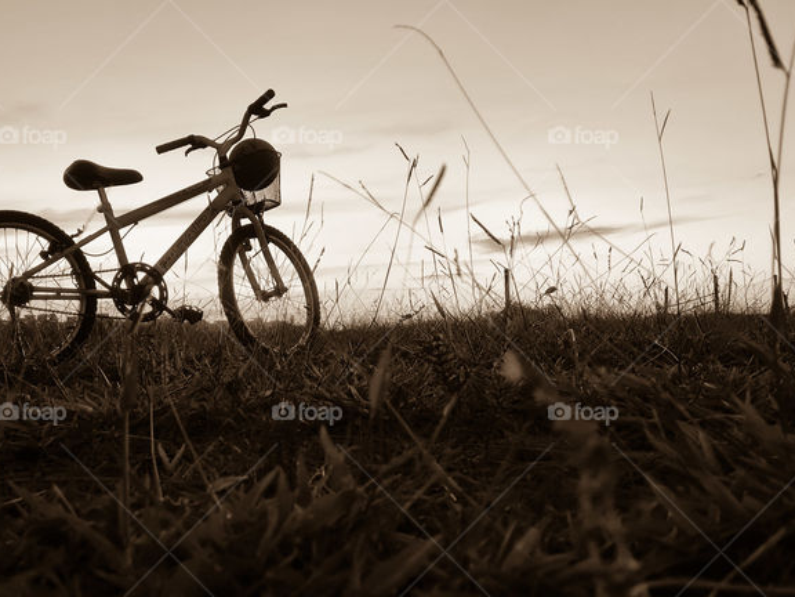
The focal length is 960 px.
Would the front fork make it through a 0.2ft-wide passage? Write 1 for yes and 0 for no.

0

From where this photo was taken, how far away is the front fork?

Approximately 10.0ft.

